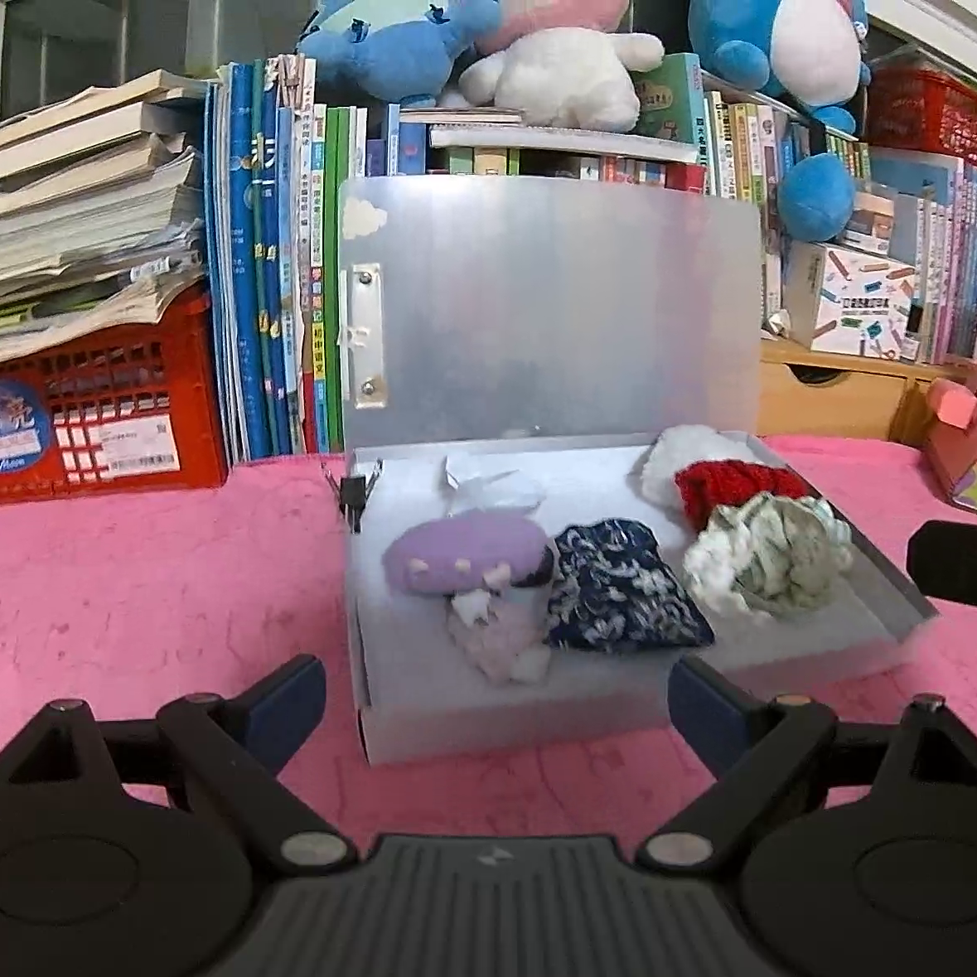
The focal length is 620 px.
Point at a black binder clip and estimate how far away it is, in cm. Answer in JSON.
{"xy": [354, 491], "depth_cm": 35.5}
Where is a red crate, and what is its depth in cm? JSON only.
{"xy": [109, 372], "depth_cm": 36.2}
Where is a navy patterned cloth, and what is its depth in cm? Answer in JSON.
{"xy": [616, 600], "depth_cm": 28.2}
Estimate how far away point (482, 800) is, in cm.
22.5
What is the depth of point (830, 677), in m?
0.266
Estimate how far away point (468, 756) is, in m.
0.242
